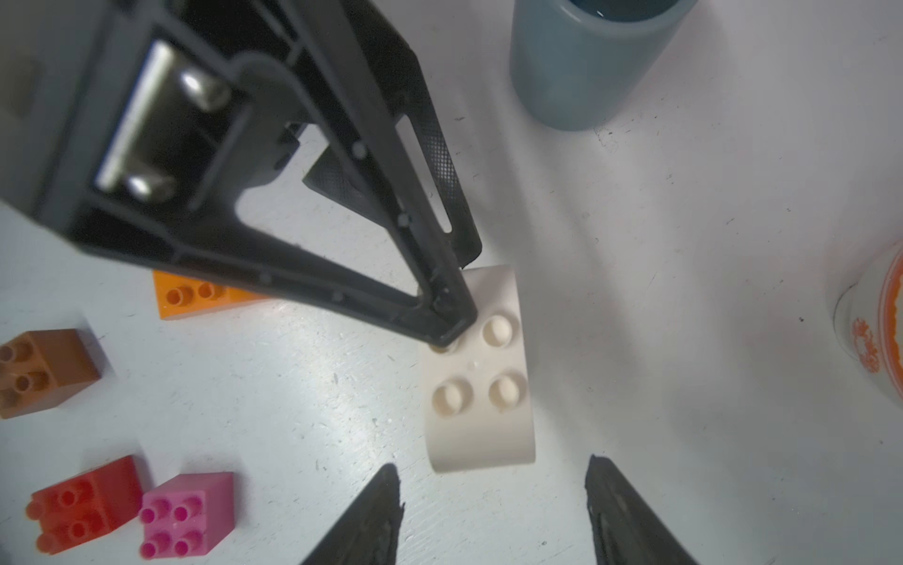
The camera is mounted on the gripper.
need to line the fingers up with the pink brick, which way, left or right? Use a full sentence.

In this image, the pink brick sits on the gripper's left.

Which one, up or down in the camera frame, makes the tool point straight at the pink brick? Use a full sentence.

From the wrist cam's viewpoint, getting the tool on the pink brick means going down.

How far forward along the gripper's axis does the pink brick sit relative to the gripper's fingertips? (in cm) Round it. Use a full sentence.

The remaining forward travel before the fingers are even with the pink brick is 4 centimeters.

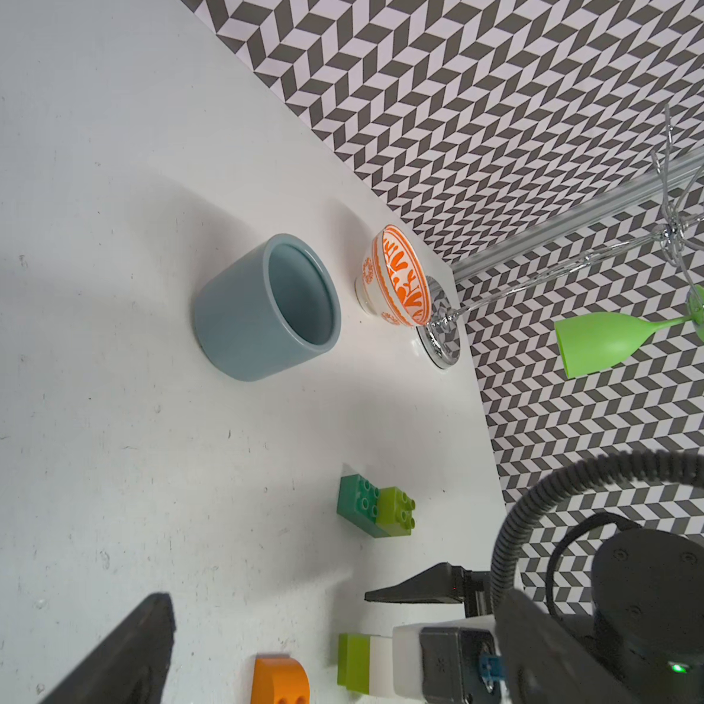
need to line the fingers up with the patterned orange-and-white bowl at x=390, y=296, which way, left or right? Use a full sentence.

In this image, the patterned orange-and-white bowl sits on the gripper's right.

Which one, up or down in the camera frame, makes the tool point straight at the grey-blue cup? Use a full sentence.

From the wrist cam's viewpoint, getting the tool on the grey-blue cup means going up.

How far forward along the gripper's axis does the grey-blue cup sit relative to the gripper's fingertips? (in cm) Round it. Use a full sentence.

The remaining forward travel before the fingers are even with the grey-blue cup is 17 centimeters.

